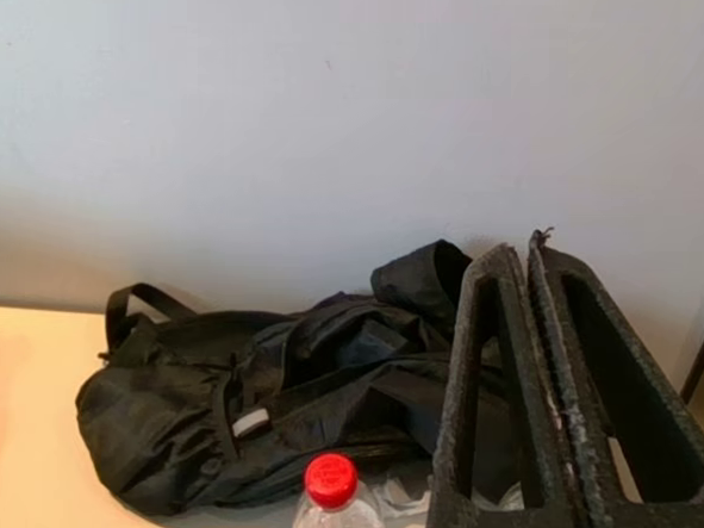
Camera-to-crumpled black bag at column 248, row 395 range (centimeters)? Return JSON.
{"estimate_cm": 68.6}
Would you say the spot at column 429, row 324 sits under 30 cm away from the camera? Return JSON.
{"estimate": false}
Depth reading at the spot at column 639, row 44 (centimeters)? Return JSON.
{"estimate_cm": 56.5}
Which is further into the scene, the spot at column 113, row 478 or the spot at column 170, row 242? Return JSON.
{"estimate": "spot at column 170, row 242"}
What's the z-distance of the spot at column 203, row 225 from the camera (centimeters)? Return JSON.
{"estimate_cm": 76.9}
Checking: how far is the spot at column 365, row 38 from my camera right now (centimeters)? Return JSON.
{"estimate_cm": 59.9}
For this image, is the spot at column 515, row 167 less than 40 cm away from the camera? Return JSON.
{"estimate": false}
